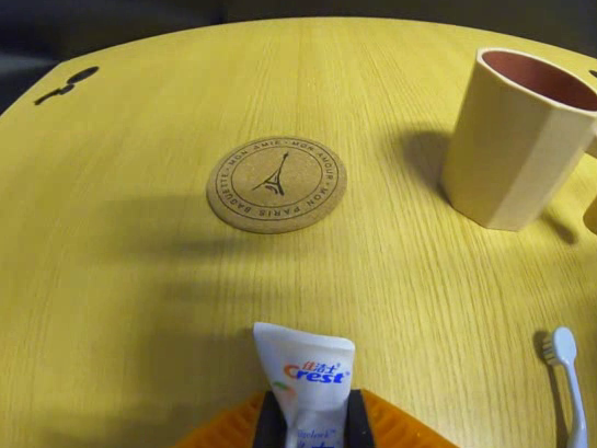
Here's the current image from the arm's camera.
- closer to viewer the toothpaste tube seen at x=308, y=420 vs the empty cup seen at x=521, y=137: The toothpaste tube.
- the cork coaster seen at x=277, y=184/the spot at pixel x=98, y=44 farther from lens: The spot at pixel x=98, y=44.
- the spot at pixel x=25, y=270 rearward offset from the spot at pixel x=571, y=331: 0.047 m.
- the spot at pixel x=170, y=285/the spot at pixel x=357, y=431 farther from lens: The spot at pixel x=170, y=285.
- depth to the spot at pixel x=366, y=154: 0.249 m.
